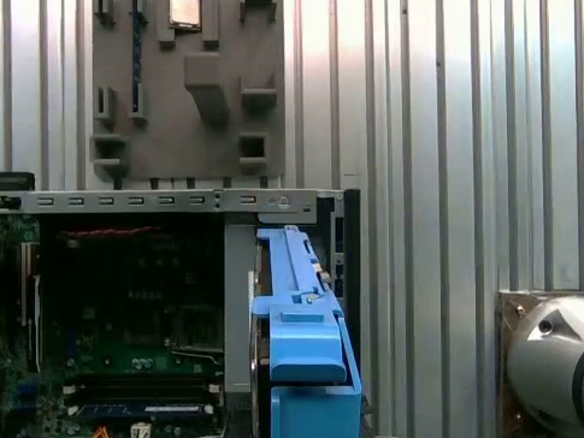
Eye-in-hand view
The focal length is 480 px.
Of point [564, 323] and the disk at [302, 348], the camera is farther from point [564, 323].
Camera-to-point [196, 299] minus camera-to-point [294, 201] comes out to 13.4 cm.
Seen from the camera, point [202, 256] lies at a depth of 49.7 cm.
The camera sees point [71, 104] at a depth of 51.4 cm.
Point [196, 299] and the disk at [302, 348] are 39.8 cm apart.
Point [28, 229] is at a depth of 48.6 cm.
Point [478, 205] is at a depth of 54.7 cm.
